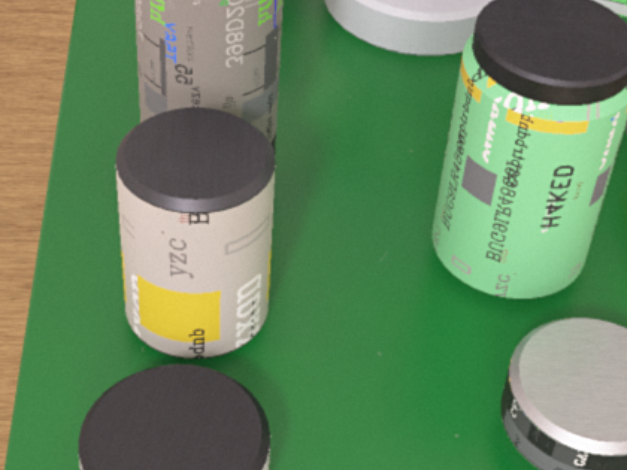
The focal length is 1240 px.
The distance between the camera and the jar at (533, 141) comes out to 596 millimetres.
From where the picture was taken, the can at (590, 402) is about 587 millimetres away.
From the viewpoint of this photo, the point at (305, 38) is 843 millimetres away.
